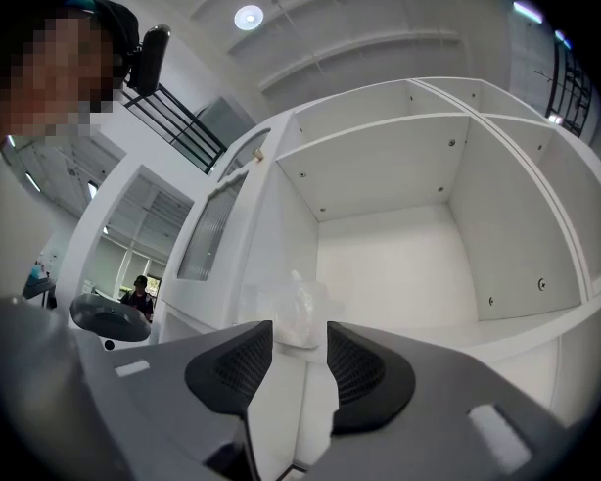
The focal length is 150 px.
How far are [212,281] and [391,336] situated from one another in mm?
209

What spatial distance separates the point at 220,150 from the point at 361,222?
2780mm

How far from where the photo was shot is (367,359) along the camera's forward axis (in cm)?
5.7

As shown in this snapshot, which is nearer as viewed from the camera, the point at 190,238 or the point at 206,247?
the point at 206,247

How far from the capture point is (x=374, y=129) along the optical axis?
20.7cm

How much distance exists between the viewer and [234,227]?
215 millimetres

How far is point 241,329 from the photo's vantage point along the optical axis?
0.08 m

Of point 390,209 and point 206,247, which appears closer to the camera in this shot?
point 206,247

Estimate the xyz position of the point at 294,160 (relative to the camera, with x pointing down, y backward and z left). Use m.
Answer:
(-0.166, -0.285, 0.013)

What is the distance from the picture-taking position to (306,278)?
340 millimetres

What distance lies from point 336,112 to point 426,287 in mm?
580

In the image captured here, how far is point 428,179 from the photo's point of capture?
10.37 inches

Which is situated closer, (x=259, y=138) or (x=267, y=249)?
(x=267, y=249)

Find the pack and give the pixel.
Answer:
(297, 310)

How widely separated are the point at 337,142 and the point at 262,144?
21.0cm

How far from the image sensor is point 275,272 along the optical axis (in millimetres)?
239

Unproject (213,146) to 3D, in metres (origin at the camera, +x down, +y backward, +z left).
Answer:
(-1.609, -2.061, 1.461)

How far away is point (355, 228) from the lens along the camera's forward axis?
0.40 meters
